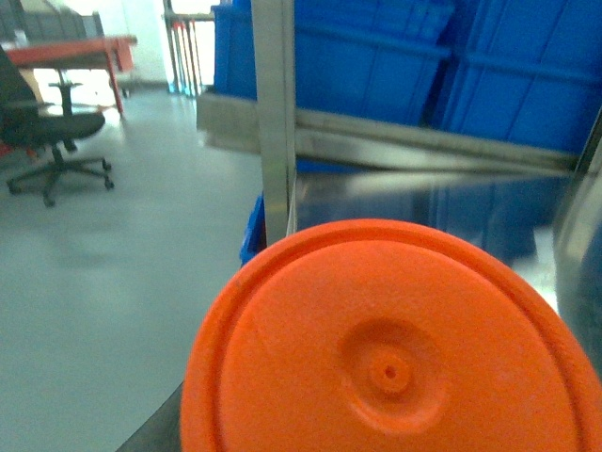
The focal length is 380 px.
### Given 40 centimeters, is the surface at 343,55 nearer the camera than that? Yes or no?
No.

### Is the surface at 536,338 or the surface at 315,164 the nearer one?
The surface at 536,338.

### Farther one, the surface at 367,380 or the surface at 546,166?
The surface at 546,166.

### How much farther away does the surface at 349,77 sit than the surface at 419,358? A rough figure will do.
~70 centimeters.

